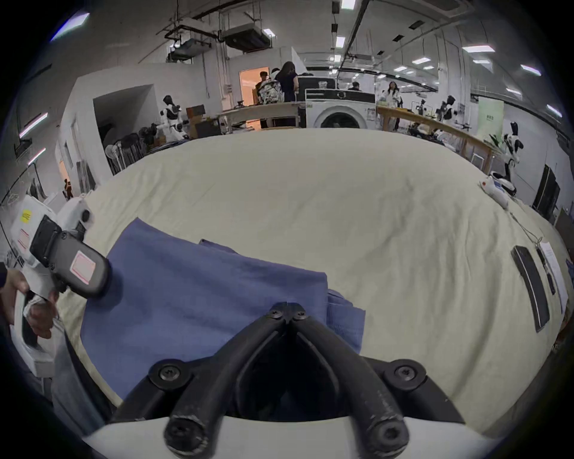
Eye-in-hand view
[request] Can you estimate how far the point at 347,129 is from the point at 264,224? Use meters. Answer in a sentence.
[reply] That's roughly 0.867 meters.
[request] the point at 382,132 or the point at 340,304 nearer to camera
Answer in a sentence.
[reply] It looks like the point at 340,304 is nearer.
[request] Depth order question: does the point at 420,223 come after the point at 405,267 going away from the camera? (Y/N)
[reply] Y
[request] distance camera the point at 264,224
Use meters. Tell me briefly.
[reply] Roughly 0.210 meters.
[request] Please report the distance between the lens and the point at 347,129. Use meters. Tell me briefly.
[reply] About 0.784 meters from the camera.
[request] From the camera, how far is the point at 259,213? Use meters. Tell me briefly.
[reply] Estimated at 0.229 meters.
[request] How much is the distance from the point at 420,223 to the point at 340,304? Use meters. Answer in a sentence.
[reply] I'd say 0.159 meters.
